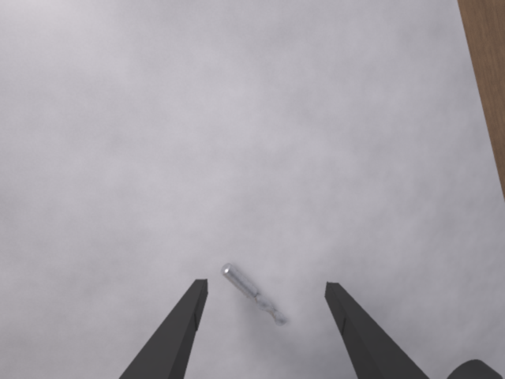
In the gripper's forward direction, the gap from the tips to the drill bit at (251, 292) measures 3.4 cm.
In the gripper's forward direction, the gap from the tips to the spot at pixel (27, 31) measures 3.0 cm.
In the gripper's forward direction, the gap from the tips to the spot at pixel (268, 227) measures 5.2 cm.
In the gripper's forward direction, the gap from the tips to the spot at pixel (64, 88) measures 3.1 cm.
For the TCP to aim directly at the drill bit at (251, 292), the required in-plane correction is 1.0 cm left and 3.5 cm down.
The arm's lateral step to align the jaws with the spot at pixel (64, 88) is 12.2 cm left.
Getting the TCP in line with the spot at pixel (268, 227) takes 0.5 cm right and 1.4 cm up.
